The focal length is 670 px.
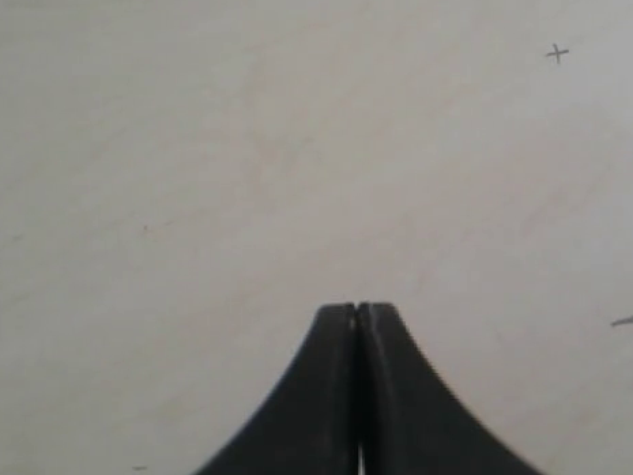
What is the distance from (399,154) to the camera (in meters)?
0.246

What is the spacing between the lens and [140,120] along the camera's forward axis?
244 mm

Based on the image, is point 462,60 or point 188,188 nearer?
point 188,188

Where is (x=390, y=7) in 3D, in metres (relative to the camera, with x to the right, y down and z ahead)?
(0.030, -0.094, 0.265)

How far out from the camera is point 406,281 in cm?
23.2

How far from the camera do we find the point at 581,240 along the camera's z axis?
0.240 metres

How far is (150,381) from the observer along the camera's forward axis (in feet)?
0.714

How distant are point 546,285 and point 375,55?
108 mm

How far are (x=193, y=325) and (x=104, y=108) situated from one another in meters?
0.087

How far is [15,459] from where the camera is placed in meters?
0.210

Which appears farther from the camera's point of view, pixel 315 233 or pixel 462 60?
pixel 462 60

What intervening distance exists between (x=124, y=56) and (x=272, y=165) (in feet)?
0.233

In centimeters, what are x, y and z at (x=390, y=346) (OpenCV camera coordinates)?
(1.1, 1.6, 9.9)

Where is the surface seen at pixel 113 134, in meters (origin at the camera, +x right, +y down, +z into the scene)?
(-0.072, -0.037, 0.242)

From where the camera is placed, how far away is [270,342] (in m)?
0.223

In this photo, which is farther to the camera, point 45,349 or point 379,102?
point 379,102

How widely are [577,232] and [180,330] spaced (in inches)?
5.63

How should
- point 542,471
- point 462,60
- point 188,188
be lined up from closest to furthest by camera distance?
1. point 542,471
2. point 188,188
3. point 462,60

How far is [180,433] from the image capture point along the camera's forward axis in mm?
214

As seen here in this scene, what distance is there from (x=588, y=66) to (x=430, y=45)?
65mm

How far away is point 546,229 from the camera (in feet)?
0.787

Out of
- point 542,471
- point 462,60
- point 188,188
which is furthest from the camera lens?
point 462,60

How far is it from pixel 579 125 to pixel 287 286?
129mm
